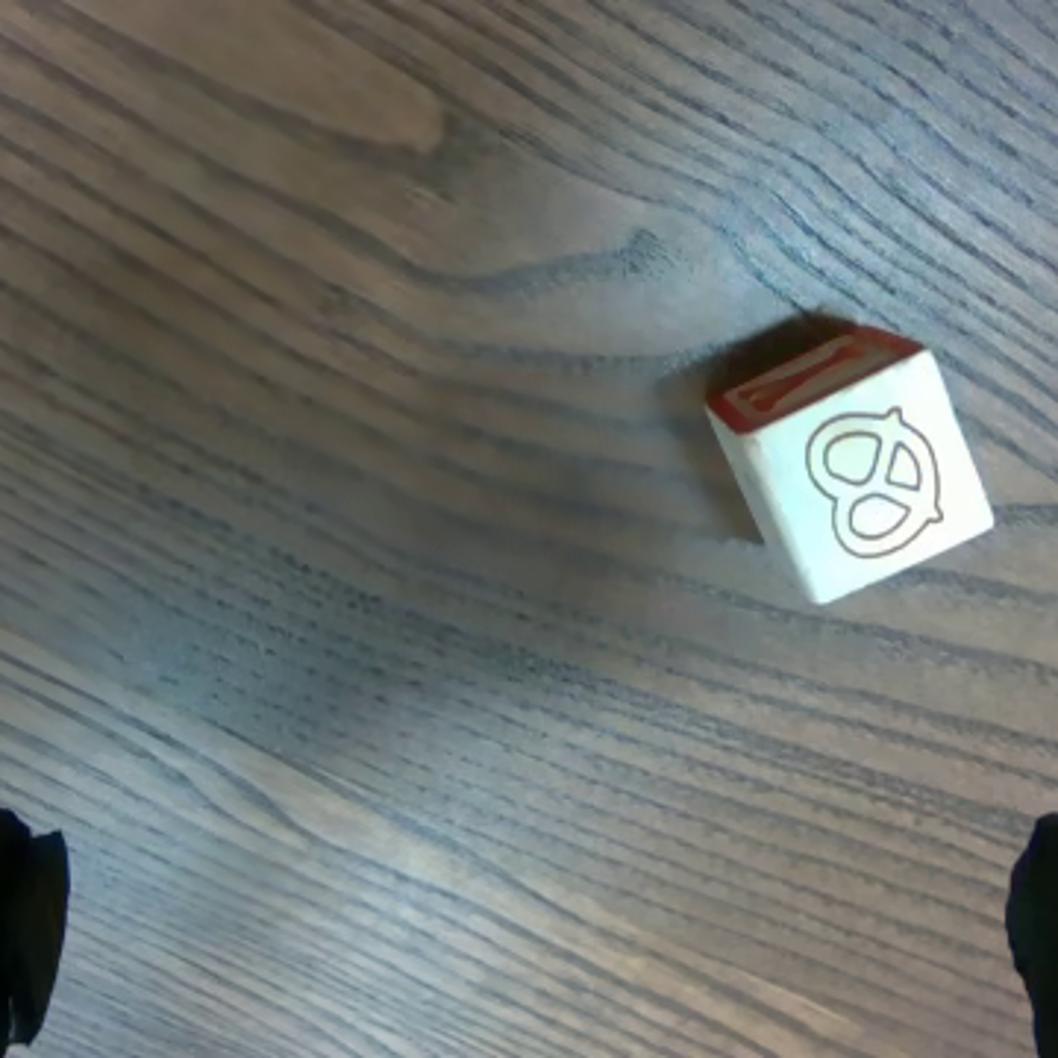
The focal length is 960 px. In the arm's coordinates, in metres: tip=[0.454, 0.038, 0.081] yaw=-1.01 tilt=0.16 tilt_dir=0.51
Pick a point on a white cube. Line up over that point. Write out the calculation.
White cube: pixel (841, 436)
Where the gripper would land: (494, 578)
Offset right in the image ≈ 0.050 m
Offset up in the image ≈ 0.034 m
Image right, in the arm's axes = (cos(yaw), sin(yaw)) = (cos(-1.01), sin(-1.01)) = (0.532, -0.847)
Image up, in the arm's axes = (-sin(yaw), cos(yaw)) = (0.847, 0.532)
Move = offset right × image right + offset up × image up = 0.050 × (0.532, -0.847) + 0.034 × (0.847, 0.532) = (0.055, -0.024) m
New position = tip + move = (0.454, 0.038) + (0.055, -0.024) = (0.509, 0.014) m
Distance to move = √(0.055² + (-0.024)²) = 0.060 m
Already lined up (within 0.02 m)? 0.060 ≥ 0.02, so no
